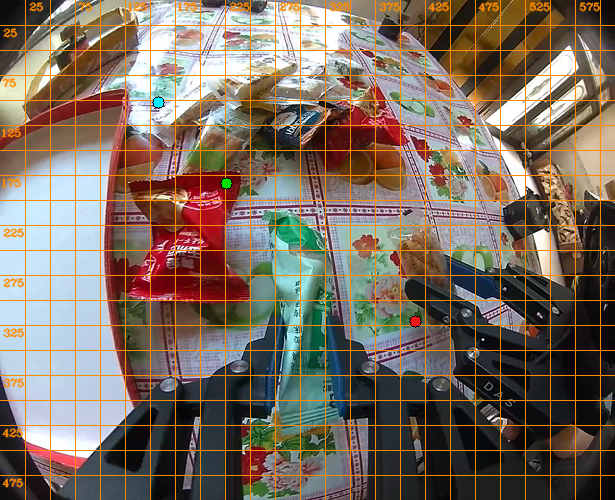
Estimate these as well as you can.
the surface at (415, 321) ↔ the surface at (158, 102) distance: 320 mm
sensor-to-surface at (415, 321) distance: 181 mm
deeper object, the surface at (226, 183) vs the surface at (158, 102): The surface at (158, 102)
